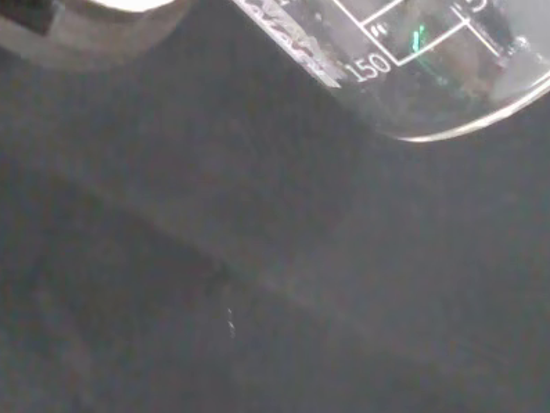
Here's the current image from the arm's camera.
I need the actual distance from the surface at x=256, y=151 to the surface at x=11, y=305, not the on-screen one.
Answer: roughly 10 cm
Which has the larger depth value, the surface at x=11, y=305 or the surface at x=335, y=241?
Answer: the surface at x=335, y=241
What is the distance between the surface at x=187, y=187 and the surface at x=335, y=241, measured point to point?
Answer: roughly 6 cm
Measure how far the surface at x=97, y=201 and the surface at x=359, y=367 are from each other.
Answer: roughly 11 cm
Let me know the depth of the surface at x=97, y=201.
Answer: roughly 27 cm
Judge whether the surface at x=157, y=324 lies more than 10 cm away from the camera. Reply YES or NO.
Answer: YES
